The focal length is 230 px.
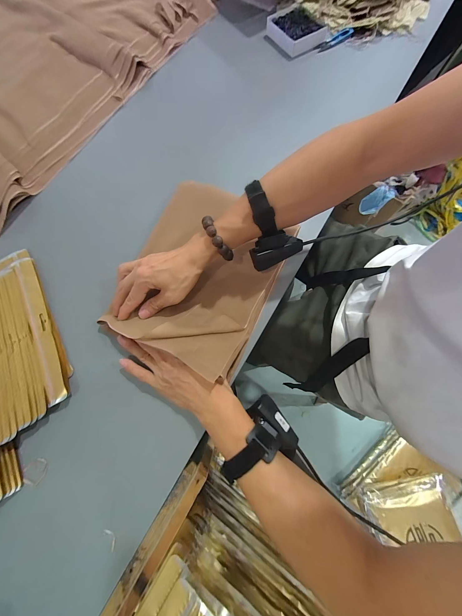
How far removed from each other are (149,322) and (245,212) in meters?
0.204

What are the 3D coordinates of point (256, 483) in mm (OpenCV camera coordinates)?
(27, 187, 250)

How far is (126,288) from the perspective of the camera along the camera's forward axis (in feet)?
1.103

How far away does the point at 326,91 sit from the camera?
0.587 meters

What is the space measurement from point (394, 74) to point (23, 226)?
900 millimetres

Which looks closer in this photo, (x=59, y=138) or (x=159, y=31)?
(x=59, y=138)

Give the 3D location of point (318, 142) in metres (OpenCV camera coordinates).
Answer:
(0.099, -0.187, 0.263)

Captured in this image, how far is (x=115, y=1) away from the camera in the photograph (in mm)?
539

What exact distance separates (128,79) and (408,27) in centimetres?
67.0

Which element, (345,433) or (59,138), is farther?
(345,433)

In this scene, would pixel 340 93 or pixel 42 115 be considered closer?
pixel 42 115

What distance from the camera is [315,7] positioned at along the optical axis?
560 mm

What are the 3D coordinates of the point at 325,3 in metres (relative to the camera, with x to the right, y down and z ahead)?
(0.229, -0.742, 0.563)

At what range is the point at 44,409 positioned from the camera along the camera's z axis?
1.059 feet

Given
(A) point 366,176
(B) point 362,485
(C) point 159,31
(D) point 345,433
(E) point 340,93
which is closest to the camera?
(A) point 366,176

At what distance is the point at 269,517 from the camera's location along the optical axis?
0.759 feet

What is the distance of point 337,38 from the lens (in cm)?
54.3

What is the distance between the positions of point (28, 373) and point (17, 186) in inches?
13.23

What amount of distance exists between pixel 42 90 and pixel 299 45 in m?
0.567

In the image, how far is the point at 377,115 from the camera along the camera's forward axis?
24.5 centimetres

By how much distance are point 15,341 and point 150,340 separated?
8.56 inches

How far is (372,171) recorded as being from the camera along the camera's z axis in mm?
259

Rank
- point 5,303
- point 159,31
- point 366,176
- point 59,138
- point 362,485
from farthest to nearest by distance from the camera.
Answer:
point 362,485 > point 159,31 > point 59,138 > point 5,303 > point 366,176
